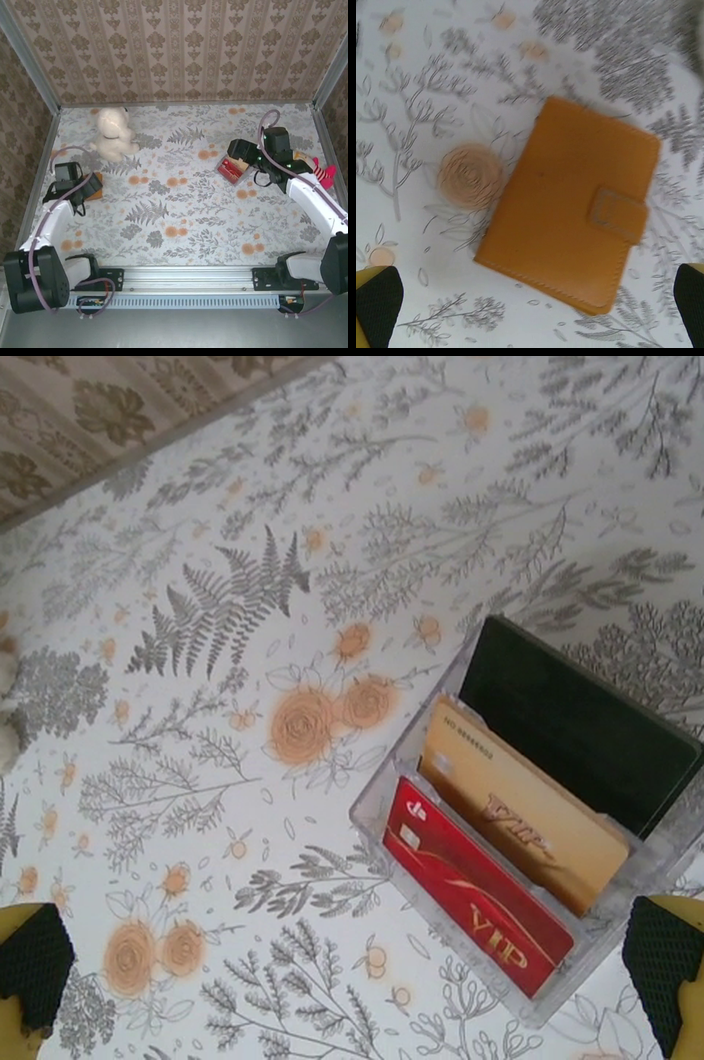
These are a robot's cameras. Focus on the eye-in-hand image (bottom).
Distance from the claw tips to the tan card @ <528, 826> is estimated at 0.14 m.
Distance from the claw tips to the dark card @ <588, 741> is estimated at 0.14 m.
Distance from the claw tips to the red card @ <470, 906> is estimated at 0.15 m.
